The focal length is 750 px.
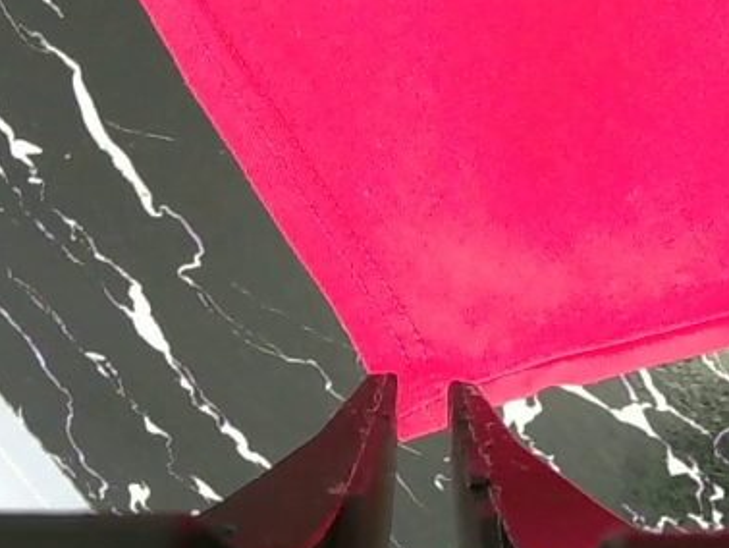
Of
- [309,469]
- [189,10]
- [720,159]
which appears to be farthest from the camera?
[189,10]

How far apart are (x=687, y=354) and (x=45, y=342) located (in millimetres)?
242

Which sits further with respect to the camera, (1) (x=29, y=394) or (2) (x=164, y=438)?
(1) (x=29, y=394)

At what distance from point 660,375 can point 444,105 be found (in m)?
0.092

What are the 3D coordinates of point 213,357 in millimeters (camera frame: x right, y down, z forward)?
(-53, 30, 269)

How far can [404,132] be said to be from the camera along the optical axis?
194 millimetres

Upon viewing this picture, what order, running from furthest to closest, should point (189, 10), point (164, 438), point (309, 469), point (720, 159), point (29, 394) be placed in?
1. point (29, 394)
2. point (164, 438)
3. point (189, 10)
4. point (720, 159)
5. point (309, 469)

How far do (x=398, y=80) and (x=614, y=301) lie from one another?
7.8 centimetres

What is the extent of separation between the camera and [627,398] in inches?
7.99

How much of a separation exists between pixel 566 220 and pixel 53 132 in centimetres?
16.7

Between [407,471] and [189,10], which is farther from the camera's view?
[407,471]

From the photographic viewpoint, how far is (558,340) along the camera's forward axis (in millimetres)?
202

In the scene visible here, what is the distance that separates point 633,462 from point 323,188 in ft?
0.392

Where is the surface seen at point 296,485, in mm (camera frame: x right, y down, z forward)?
(-8, 26, 91)

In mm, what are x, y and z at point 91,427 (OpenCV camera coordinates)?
(-114, 65, 324)

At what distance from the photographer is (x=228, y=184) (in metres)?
0.230

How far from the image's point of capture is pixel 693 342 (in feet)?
0.606

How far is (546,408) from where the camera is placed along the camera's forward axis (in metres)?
0.217

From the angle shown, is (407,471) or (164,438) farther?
(164,438)

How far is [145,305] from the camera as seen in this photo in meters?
0.272

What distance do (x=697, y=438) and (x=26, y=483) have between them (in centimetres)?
30.9

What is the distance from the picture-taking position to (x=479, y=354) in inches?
8.47

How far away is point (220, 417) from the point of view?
0.931ft
